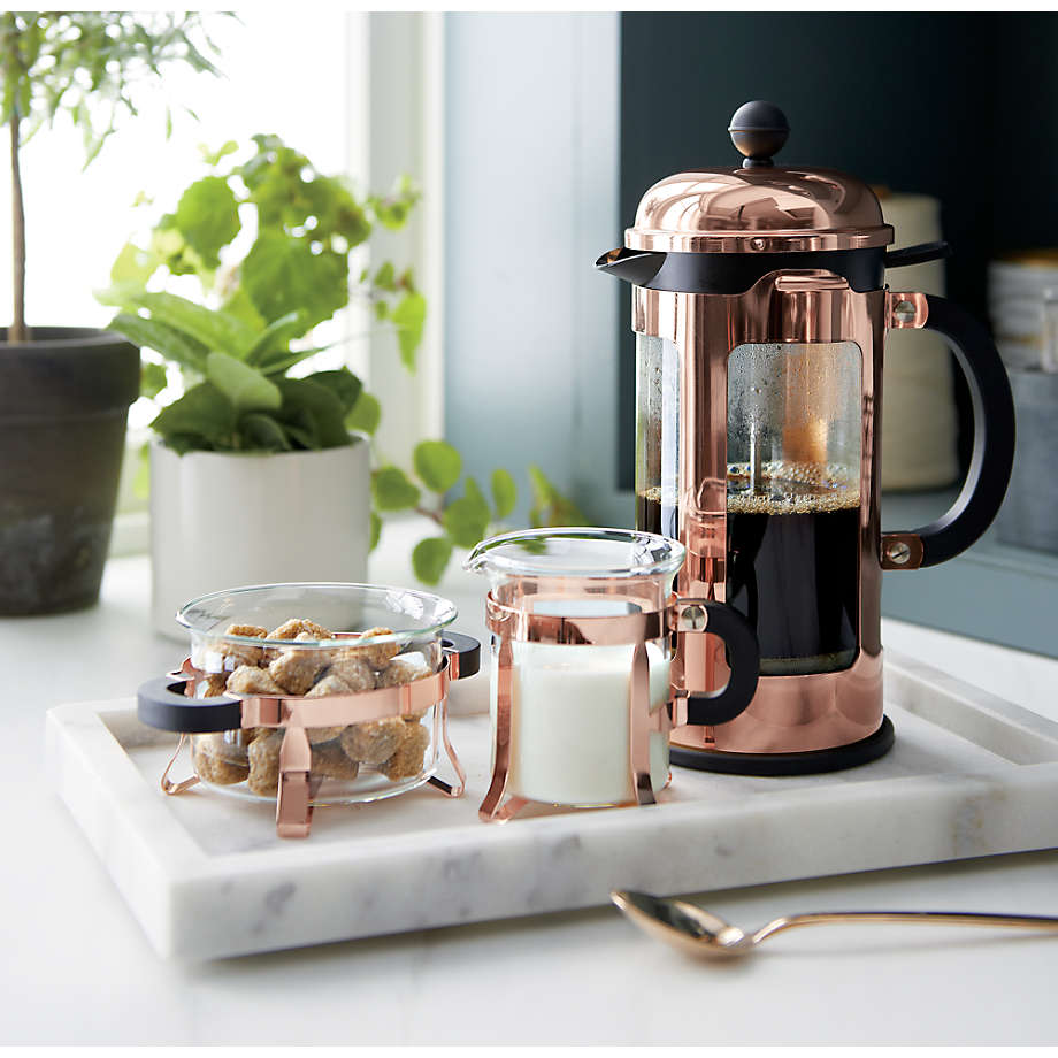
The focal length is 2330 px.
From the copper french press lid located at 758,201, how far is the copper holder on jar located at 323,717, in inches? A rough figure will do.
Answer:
9 inches
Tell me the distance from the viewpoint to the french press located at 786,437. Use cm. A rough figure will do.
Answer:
86 centimeters.
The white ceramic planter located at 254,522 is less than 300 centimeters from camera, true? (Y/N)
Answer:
Y
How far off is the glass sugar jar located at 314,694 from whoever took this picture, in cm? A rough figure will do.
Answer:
The camera is 80 centimeters from the glass sugar jar located at 314,694.
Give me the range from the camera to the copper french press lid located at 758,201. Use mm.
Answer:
Close to 827 millimeters.
